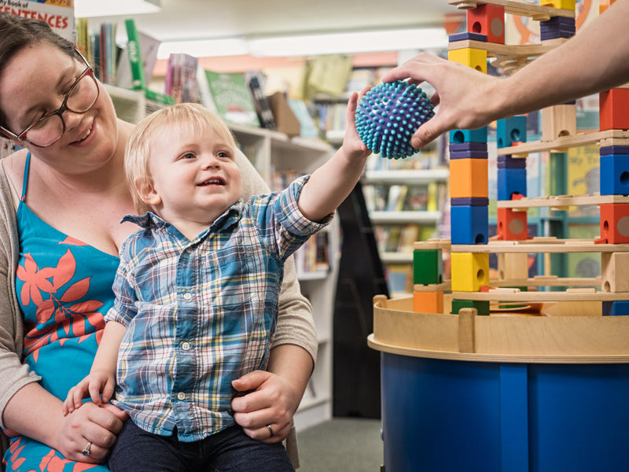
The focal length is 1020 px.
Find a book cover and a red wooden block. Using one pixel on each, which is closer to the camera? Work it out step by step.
Book cover: at (232, 97), depth ≈ 330.4 cm
Red wooden block: at (487, 22), depth ≈ 173.6 cm
Depths: 173.6 < 330.4
Closer to the camera: red wooden block
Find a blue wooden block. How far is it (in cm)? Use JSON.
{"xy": [468, 224], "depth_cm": 169.8}
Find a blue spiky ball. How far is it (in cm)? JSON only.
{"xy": [392, 118], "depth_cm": 140.1}
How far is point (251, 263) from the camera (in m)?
1.56
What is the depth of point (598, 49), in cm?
128.3
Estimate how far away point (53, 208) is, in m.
1.73
